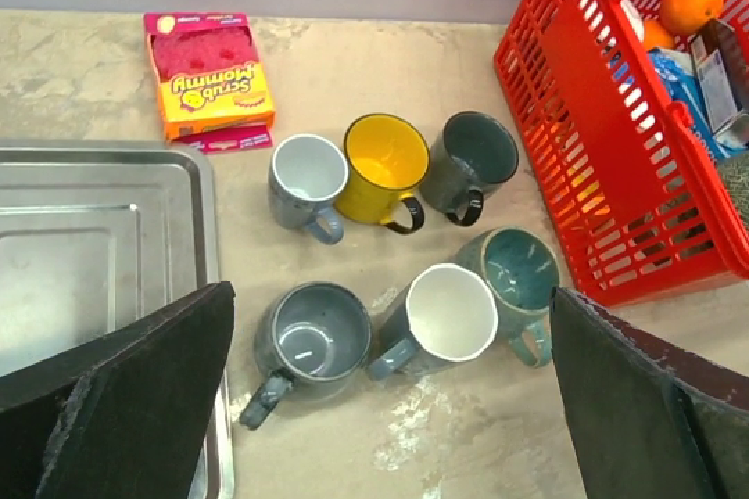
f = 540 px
> Wedging a spacer between the yellow mug at 387,151 and the dark green mug at 516,265, should it be placed just left or right of the yellow mug at 387,151 in the image?
right
> If the yellow mug at 387,151 slid steadily leftward across the picture while the dark green mug at 516,265 stayed put, would their side-to-side gap shrink at first?
no
